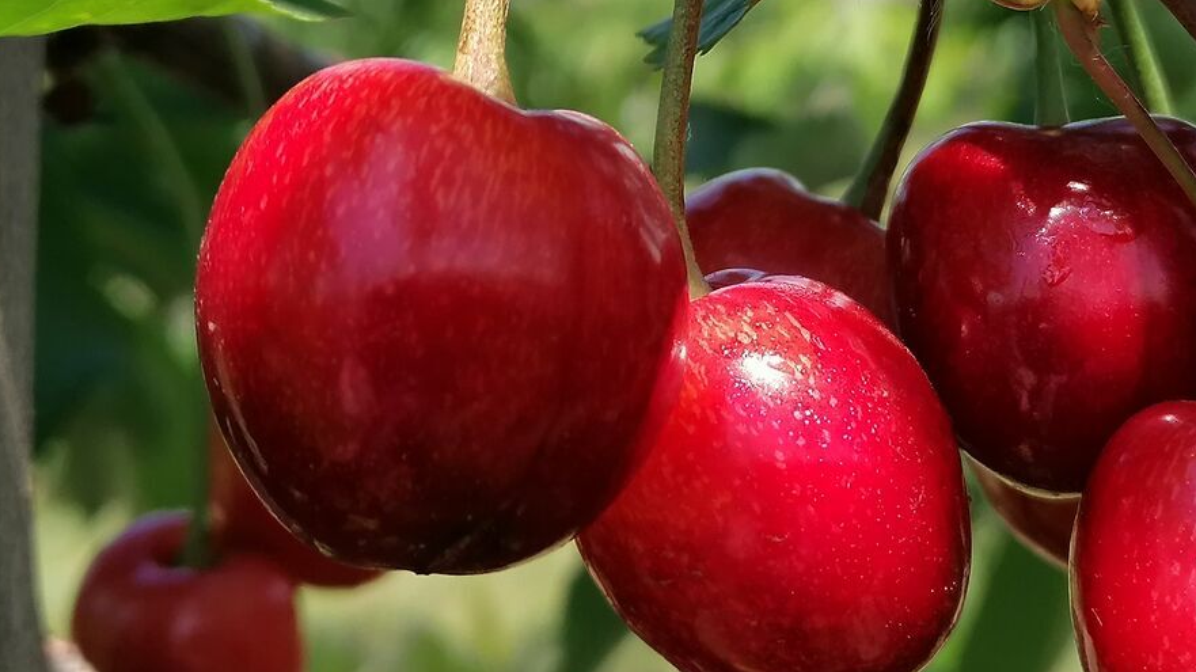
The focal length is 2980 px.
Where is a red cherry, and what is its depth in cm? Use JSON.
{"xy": [435, 315], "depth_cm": 14.2}
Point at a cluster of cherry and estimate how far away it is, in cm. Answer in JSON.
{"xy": [827, 441], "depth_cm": 15.4}
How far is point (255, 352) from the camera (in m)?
0.145
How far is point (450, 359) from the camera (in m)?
0.143
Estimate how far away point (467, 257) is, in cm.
14.3
